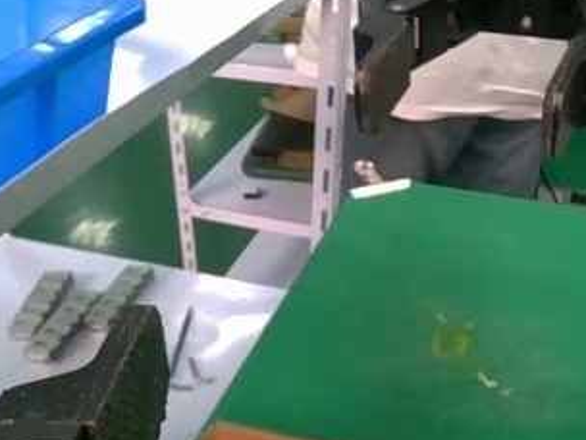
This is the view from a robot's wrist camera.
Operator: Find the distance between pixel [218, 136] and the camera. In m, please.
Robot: about 2.757 meters
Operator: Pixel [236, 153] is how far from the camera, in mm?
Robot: about 2022 millimeters
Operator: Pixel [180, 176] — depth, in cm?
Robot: about 180.9 centimeters
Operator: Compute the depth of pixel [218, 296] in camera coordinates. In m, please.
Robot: about 0.972 meters
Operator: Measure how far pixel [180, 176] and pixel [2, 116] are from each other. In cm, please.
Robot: about 143.5 centimeters
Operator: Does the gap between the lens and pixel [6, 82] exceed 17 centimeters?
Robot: yes
